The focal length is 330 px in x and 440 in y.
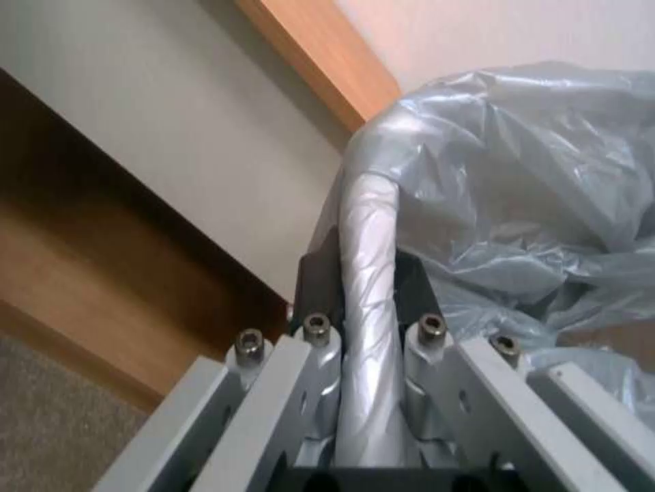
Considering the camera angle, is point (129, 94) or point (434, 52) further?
point (434, 52)

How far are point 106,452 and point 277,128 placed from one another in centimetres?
38.5

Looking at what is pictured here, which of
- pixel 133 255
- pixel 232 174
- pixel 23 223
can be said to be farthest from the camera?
pixel 133 255

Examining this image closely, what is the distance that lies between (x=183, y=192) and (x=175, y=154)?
0.087ft

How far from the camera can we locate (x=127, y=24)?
22.4 cm

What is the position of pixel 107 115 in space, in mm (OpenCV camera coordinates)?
(-171, -75, 253)

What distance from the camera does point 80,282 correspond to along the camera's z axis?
1.381 ft

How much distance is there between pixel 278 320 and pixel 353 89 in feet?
1.056

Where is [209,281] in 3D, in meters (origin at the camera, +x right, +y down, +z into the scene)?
(-0.204, 0.047, 0.563)

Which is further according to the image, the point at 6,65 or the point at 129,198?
the point at 129,198

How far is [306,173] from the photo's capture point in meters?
0.273

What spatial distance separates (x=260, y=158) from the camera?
26.8cm

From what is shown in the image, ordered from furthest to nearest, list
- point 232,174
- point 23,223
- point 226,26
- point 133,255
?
1. point 133,255
2. point 23,223
3. point 232,174
4. point 226,26

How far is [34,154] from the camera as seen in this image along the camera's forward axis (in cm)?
45.1

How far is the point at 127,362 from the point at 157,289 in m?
0.099

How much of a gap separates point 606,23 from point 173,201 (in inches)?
25.68

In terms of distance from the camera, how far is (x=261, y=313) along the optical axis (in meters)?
0.578

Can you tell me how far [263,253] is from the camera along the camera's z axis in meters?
0.308

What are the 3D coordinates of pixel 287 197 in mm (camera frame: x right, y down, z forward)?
(-35, -30, 283)

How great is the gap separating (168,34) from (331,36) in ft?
0.470

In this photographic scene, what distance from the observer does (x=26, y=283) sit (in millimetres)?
380

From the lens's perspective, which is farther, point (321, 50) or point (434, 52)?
point (434, 52)

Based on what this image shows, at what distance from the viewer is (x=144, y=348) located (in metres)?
0.433
